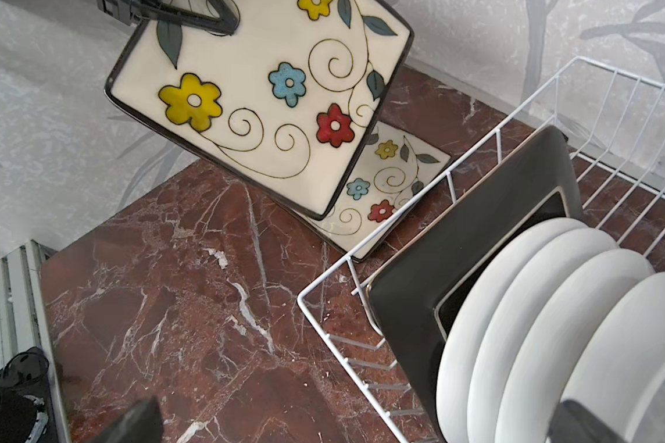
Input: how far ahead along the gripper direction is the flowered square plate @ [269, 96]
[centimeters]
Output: 30.2 cm.
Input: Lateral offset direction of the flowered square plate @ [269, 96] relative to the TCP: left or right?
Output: Left.
